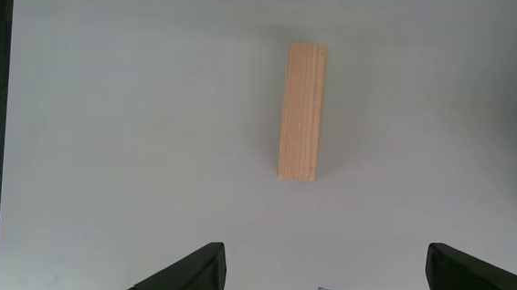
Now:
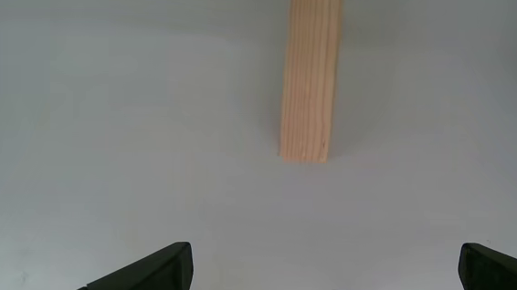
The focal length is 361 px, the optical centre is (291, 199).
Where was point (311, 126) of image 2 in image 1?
[302, 153]
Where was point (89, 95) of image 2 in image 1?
[121, 125]
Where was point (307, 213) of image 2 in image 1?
[298, 223]
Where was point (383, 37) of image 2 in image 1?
[358, 86]
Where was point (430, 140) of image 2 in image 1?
[396, 166]
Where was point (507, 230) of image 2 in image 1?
[458, 237]
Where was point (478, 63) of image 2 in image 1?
[431, 106]
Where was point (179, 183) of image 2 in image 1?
[193, 198]
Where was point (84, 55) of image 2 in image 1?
[118, 93]
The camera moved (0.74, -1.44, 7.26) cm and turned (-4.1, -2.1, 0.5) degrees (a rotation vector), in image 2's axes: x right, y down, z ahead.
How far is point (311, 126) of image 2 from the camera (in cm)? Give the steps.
Same point in image 1: (302, 153)
Lens distortion: small
Corrected for the turn = (302, 153) rotated by (4.1, 2.1, -0.5) degrees = (315, 126)
Disparity in x = 315 - 311 = 4 px, too small to triangulate
Depth ≈ 24.9 cm
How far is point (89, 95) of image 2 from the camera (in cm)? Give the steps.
Same point in image 1: (121, 125)
Lens distortion: small
Corrected for the turn = (121, 125) rotated by (4.1, 2.1, -0.5) degrees = (133, 101)
Disparity in x = 133 - 89 = 44 px
Pixels from centre = 133 - 291 = -158 px
Depth = (focal length × move right - pixels from centre × move ahead) / disparity = (361 × 0.74 - (-158) × 7.26) / 44 = (267.14 - (-1147.08)) / 44 = 1414.22 / 44 = 32.1 cm
